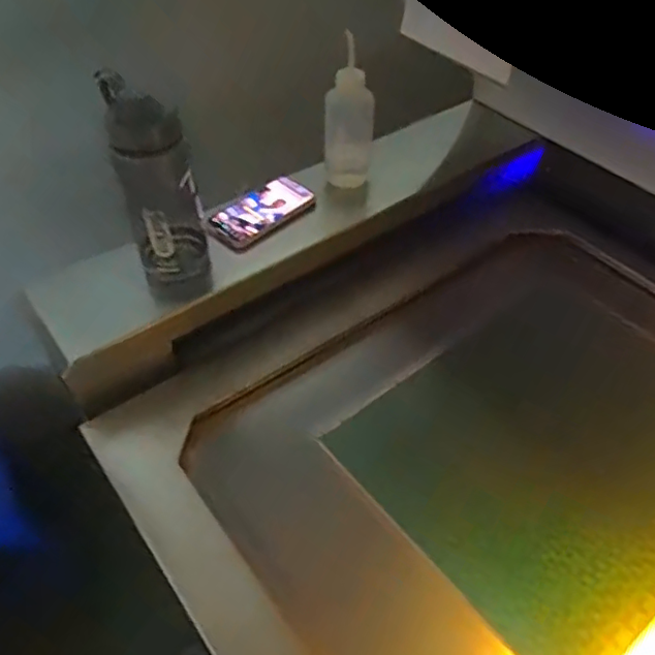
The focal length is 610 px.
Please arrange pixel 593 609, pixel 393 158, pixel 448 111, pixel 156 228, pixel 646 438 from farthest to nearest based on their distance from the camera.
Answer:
pixel 448 111 → pixel 393 158 → pixel 646 438 → pixel 156 228 → pixel 593 609

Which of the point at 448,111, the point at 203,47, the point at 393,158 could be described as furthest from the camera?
the point at 448,111

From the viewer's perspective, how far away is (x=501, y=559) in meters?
0.692

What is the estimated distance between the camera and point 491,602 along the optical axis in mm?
664

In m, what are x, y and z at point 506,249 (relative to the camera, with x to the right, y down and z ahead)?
(0.307, -0.134, 1.040)

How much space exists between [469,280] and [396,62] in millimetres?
383

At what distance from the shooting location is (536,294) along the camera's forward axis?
3.296ft

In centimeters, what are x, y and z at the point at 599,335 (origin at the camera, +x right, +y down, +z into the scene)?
(43.6, 1.2, 97.2)

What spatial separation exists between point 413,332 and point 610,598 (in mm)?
437

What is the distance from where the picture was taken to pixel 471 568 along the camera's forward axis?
68.6 cm

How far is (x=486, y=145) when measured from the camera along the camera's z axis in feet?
3.436

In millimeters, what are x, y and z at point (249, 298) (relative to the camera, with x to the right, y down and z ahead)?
(-111, -42, 859)

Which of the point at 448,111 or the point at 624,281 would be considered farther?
the point at 448,111

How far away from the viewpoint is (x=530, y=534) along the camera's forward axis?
2.338ft

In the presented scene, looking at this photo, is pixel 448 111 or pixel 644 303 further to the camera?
pixel 448 111

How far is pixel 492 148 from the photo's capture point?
1.058 metres

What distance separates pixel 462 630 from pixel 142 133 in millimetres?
642

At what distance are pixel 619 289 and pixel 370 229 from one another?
42.5 centimetres

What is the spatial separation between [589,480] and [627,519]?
0.202 feet

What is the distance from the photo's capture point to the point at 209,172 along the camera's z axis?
1.045 m

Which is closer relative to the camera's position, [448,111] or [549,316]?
[549,316]

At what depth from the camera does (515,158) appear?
1.092 meters

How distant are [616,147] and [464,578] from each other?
2.808ft
